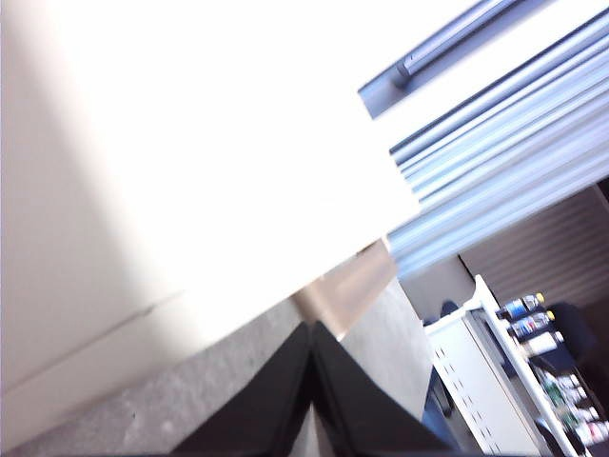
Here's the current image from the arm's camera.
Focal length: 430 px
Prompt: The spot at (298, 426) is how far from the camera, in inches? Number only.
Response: 3.8

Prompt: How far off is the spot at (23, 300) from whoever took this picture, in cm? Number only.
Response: 14.5

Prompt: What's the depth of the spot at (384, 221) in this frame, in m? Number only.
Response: 0.254

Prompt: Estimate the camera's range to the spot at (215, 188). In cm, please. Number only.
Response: 14.5

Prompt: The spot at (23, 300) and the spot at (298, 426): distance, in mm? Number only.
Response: 107

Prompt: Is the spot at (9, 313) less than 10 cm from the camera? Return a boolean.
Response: false

